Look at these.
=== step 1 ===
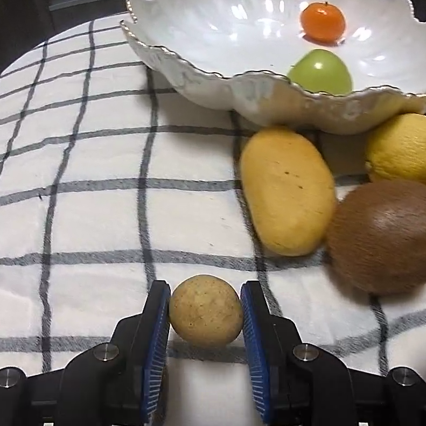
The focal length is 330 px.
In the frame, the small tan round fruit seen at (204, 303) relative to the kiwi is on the left.
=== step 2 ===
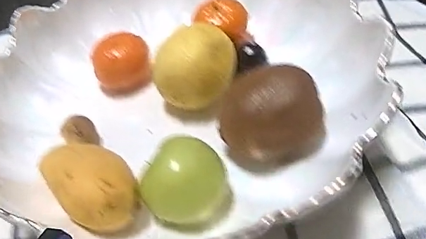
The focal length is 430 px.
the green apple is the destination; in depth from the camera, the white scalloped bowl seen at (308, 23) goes closer
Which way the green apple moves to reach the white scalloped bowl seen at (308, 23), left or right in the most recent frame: right.
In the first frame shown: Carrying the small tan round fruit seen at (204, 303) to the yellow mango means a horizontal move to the right in the frame.
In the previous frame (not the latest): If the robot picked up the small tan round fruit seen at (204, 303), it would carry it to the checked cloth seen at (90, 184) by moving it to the left in the frame.
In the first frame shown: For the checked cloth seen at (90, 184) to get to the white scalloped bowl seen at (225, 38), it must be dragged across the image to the right.
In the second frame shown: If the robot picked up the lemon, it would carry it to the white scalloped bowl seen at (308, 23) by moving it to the right in the frame.
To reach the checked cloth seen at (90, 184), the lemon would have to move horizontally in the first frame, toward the left.
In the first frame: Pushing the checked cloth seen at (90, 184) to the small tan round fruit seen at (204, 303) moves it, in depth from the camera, closer
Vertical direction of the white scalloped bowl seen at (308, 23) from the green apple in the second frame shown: up
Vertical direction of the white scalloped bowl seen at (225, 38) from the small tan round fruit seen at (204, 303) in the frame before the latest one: up
